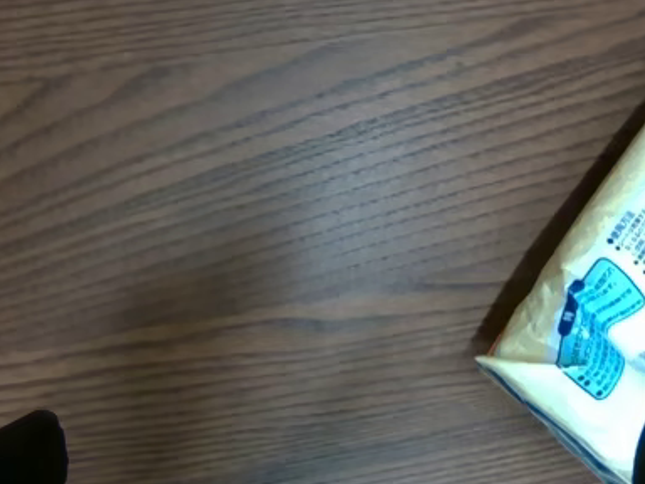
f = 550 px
(1) Is pixel (178, 395) less than 55 centimeters away from where the picture was taken? Reply YES or NO.
Solution: YES
(2) Need depth of pixel (477, 162) from the camera. Give it in cm. Reply in plain English.
Solution: It's 26.7 centimeters away.
(3) Need depth of pixel (422, 138) from the camera. Give it in cm. Reply in plain English.
Solution: The depth is 26.5 centimeters.
(4) At what distance from the camera does pixel (323, 147) appear in cm? Reply in plain English.
Solution: Its depth is about 26.1 centimeters.
(5) Tell me the distance from the viewpoint to pixel (622, 251). Give it in cm. Reply in plain English.
Solution: 23.4 centimeters from the camera.
(6) Q: distance between pixel (622, 251) and pixel (178, 395) in cm? Reply in plain English.
Solution: ~21.0 centimeters
